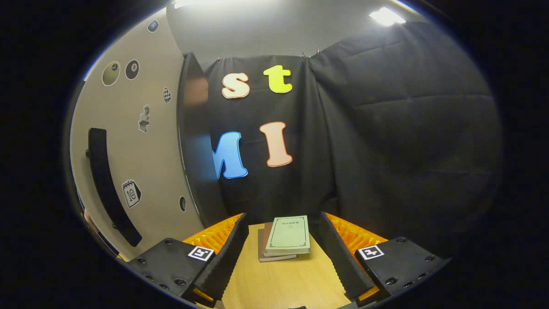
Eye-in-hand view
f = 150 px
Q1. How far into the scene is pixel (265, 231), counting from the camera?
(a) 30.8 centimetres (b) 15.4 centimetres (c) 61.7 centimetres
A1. (c) 61.7 centimetres

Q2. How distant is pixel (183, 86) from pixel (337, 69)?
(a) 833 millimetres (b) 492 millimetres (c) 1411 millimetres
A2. (a) 833 millimetres

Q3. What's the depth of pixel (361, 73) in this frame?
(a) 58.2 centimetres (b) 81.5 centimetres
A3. (a) 58.2 centimetres

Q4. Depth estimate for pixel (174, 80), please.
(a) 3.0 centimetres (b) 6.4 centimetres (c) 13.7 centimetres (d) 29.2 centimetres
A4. (d) 29.2 centimetres

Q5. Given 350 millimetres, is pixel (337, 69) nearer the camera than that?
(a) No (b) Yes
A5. (a) No

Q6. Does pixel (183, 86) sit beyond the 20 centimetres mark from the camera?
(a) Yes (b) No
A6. (a) Yes

